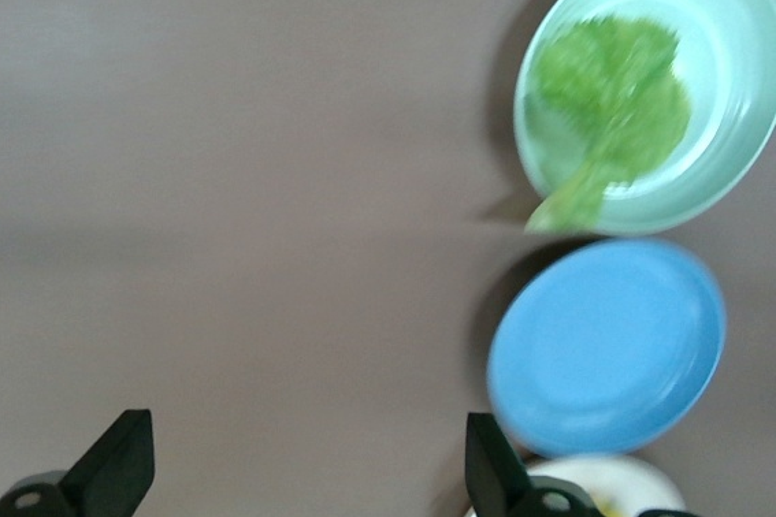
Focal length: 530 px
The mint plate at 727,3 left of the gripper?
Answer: Nope.
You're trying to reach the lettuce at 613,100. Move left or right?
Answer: right
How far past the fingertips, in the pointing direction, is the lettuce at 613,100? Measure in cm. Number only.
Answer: 22.8
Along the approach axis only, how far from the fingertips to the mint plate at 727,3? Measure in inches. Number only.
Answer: 8.7
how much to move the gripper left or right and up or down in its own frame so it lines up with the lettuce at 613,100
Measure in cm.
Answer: right 20.5, up 14.4
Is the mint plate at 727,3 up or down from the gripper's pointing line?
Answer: up
